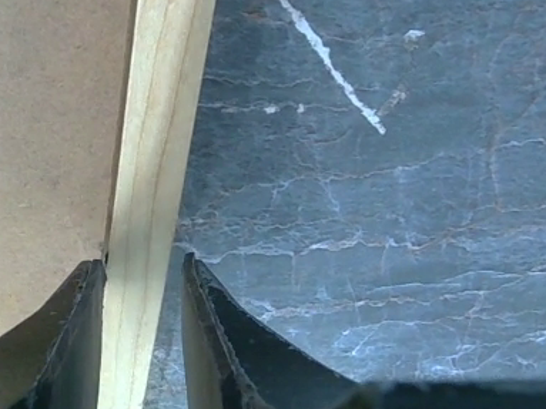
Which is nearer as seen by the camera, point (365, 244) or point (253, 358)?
point (253, 358)

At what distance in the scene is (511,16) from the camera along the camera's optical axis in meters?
0.146

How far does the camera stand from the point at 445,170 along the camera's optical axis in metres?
0.164

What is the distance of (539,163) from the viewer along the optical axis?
166 mm

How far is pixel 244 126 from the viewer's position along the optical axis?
0.151 m

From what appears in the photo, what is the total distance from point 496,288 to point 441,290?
0.015 metres

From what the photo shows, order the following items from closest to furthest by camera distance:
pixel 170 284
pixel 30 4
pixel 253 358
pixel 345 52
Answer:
pixel 253 358
pixel 30 4
pixel 345 52
pixel 170 284

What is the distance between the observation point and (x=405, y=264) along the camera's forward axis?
17.8cm

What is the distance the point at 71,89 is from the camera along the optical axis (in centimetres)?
13.4

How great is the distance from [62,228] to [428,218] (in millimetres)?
95

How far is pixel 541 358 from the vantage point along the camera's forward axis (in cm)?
20.1

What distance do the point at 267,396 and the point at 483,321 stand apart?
0.443ft

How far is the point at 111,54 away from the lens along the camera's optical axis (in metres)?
0.131

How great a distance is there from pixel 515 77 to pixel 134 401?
131 mm

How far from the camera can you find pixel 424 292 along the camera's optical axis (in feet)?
0.603

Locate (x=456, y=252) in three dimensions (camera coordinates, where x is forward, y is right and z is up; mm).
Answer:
(178, 48, -13)

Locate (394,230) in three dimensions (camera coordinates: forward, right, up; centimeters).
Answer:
(17.2, 3.1, -0.7)

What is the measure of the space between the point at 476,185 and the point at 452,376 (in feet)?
0.221

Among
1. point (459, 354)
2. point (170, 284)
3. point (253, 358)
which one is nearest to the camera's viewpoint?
point (253, 358)

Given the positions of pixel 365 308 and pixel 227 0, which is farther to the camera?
pixel 365 308

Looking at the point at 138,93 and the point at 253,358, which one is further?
the point at 138,93

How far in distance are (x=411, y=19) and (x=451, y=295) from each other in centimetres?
8.1

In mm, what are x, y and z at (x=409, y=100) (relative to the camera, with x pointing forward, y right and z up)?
(153, 31, 24)
